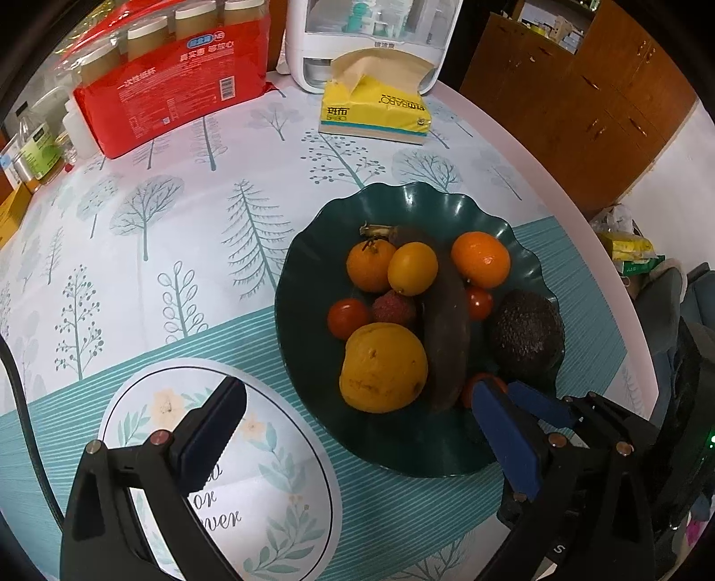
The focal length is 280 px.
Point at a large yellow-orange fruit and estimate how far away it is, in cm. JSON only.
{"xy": [383, 376], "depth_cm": 13.7}
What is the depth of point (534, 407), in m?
0.148
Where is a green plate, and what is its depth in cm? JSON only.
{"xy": [410, 440], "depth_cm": 15.8}
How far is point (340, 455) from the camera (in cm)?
16.2
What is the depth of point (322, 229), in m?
0.205
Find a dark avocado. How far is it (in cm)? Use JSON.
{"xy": [525, 331], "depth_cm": 16.1}
